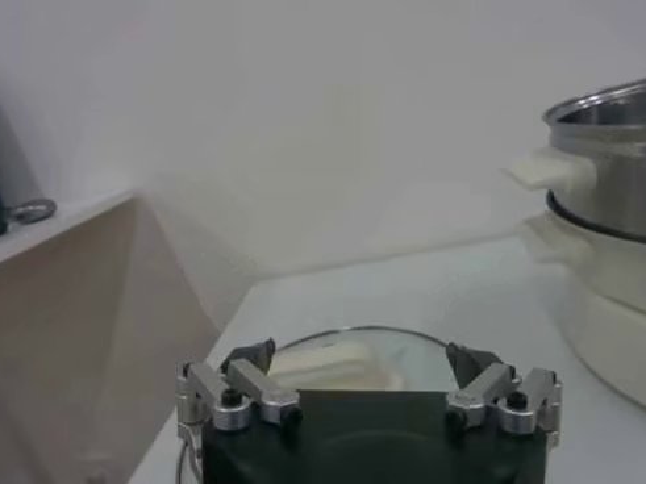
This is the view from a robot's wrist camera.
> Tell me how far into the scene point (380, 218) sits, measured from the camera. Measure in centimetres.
around 72.1 cm
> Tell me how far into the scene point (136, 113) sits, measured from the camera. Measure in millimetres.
around 728 mm
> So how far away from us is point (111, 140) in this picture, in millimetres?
around 749 mm
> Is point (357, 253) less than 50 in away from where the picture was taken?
yes
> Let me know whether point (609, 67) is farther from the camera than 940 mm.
no
